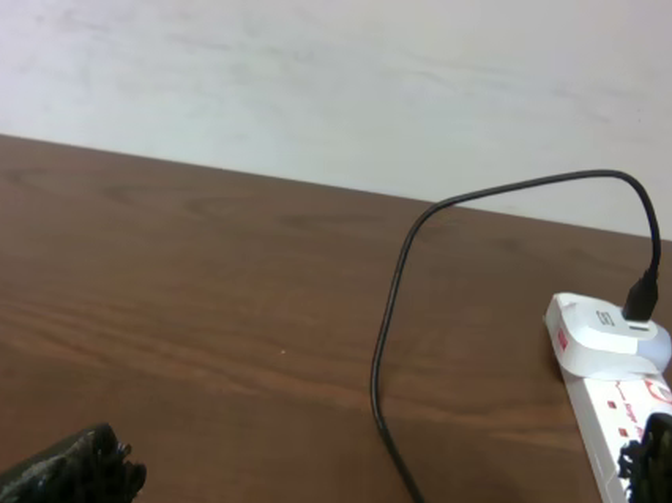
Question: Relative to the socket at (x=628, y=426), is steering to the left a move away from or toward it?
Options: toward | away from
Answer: away from

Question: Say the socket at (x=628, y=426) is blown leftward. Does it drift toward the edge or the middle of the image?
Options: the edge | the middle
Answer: the middle

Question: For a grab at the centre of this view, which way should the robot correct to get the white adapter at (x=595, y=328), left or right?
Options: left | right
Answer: right

